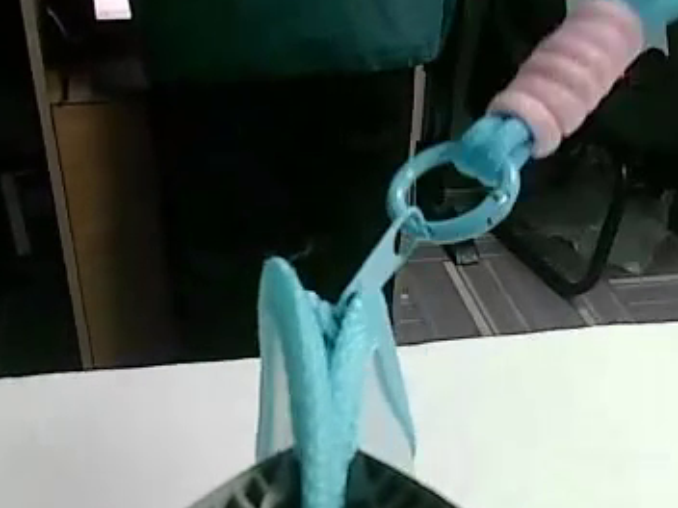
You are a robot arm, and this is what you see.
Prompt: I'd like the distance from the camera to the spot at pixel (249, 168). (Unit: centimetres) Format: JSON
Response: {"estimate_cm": 109.5}

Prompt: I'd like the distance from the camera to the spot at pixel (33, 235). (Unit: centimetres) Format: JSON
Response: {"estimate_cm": 190.6}

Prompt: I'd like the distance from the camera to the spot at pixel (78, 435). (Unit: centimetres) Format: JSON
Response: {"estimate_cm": 49.1}

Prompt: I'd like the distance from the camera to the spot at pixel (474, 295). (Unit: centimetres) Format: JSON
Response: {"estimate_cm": 198.2}

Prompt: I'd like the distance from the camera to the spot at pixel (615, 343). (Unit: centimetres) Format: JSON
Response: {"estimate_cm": 56.7}

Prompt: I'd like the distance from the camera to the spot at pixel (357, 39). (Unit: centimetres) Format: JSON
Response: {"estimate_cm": 96.5}

